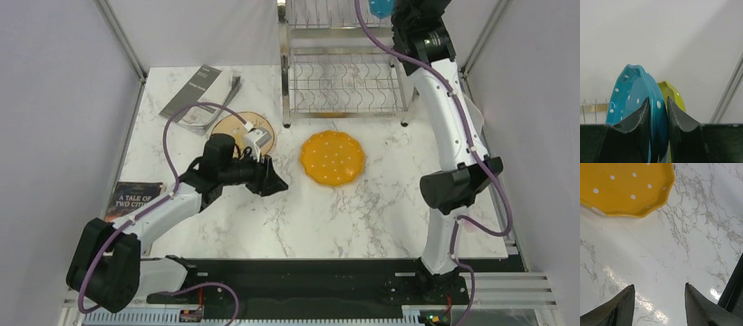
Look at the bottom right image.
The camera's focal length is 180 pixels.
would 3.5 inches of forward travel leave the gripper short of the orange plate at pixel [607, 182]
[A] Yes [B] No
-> A
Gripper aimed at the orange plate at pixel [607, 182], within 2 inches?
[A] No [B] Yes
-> A
